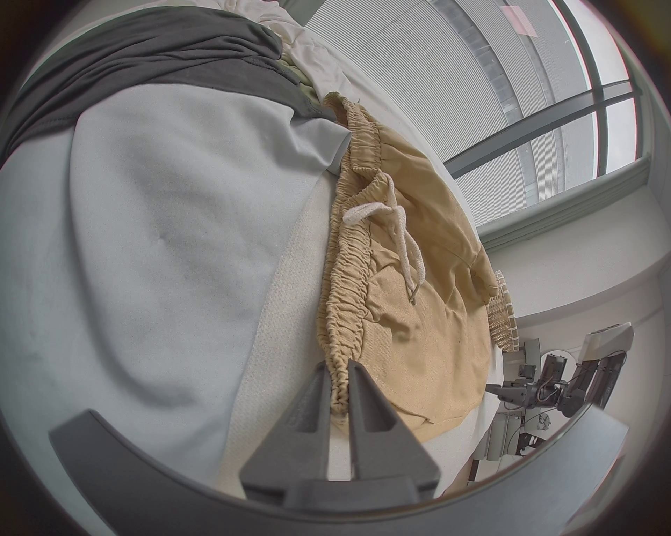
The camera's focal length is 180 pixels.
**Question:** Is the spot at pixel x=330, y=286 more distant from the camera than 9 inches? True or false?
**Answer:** False

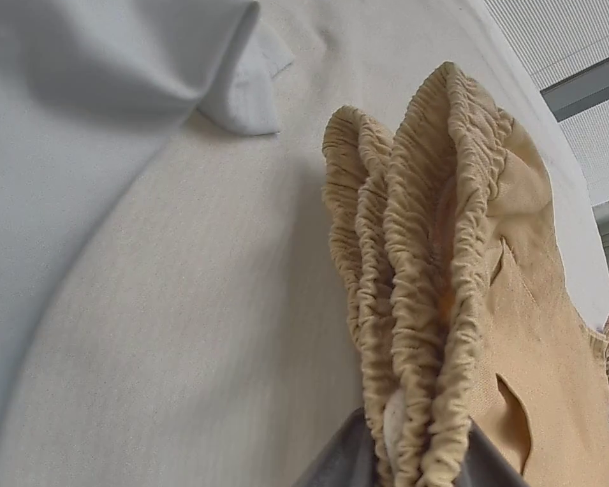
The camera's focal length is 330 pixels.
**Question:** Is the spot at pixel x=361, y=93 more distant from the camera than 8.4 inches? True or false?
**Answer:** False

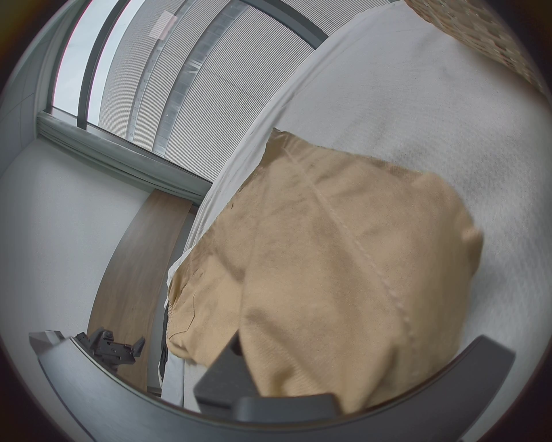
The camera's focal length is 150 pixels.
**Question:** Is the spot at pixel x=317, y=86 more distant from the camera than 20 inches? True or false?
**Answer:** False

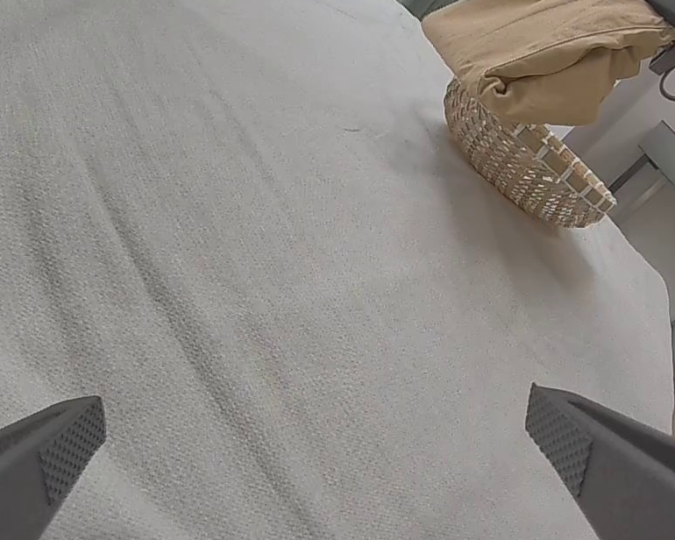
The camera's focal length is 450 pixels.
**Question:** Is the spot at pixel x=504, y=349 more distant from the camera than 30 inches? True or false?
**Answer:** False

